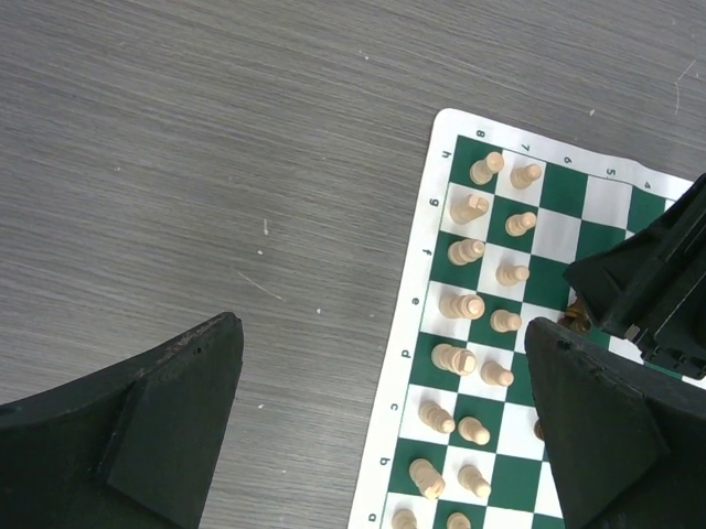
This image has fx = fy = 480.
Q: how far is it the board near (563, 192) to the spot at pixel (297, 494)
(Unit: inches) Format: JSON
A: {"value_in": 11.5}
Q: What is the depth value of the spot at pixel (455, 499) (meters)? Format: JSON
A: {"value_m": 0.326}
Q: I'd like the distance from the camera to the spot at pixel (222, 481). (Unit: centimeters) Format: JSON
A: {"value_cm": 31.0}
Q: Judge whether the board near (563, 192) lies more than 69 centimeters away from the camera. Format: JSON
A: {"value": false}
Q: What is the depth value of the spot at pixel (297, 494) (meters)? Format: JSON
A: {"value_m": 0.315}
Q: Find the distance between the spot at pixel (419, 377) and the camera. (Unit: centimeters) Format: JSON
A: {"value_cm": 33.1}
